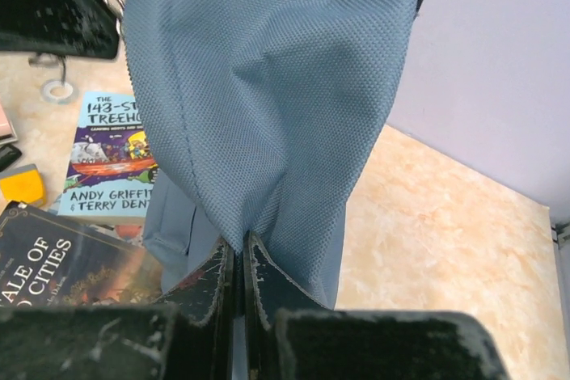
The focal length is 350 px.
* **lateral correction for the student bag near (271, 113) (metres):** right 0.012
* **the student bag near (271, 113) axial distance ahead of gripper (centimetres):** 2.8
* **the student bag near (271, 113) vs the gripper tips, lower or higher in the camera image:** higher
